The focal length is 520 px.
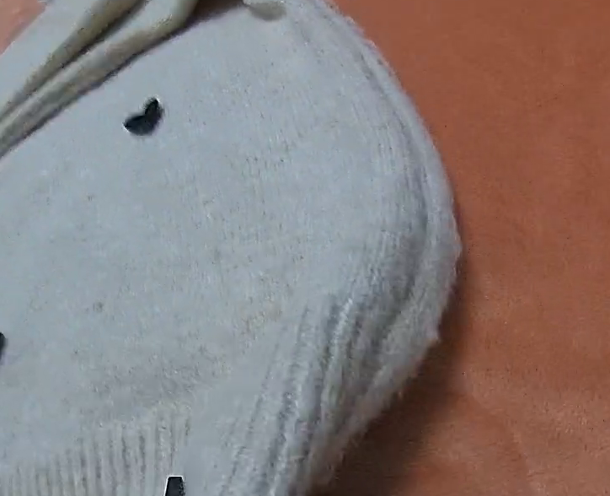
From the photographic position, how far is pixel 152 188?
20.7 centimetres

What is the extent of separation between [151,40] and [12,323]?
18.1 centimetres

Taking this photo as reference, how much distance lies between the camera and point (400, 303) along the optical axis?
0.126m

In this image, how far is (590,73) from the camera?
16.8 centimetres

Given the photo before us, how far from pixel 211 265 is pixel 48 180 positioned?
5.52 inches

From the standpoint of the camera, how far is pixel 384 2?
0.757 ft

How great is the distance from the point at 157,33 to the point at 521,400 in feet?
0.872

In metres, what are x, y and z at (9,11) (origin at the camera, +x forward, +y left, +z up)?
(0.610, 0.392, 0.365)

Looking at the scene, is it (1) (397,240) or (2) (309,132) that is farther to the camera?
(2) (309,132)

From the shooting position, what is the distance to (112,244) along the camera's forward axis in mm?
200

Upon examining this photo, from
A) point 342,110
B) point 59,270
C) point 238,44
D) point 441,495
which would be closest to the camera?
point 441,495

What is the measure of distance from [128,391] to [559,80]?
7.38 inches

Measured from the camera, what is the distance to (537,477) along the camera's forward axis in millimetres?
112

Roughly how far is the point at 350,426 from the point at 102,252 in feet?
0.433

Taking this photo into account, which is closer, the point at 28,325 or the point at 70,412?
the point at 70,412

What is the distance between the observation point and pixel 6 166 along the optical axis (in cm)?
29.1

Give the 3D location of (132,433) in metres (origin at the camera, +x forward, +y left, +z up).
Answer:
(0.146, 0.052, -0.056)

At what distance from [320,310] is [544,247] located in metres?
0.073

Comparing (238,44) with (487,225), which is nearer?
(487,225)

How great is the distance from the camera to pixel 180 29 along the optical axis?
0.915ft

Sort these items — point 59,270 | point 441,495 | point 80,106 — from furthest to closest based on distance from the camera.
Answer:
point 80,106
point 59,270
point 441,495

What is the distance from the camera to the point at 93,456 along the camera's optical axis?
14.6 centimetres

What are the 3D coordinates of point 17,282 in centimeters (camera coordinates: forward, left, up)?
(21.7, 13.3, -1.1)
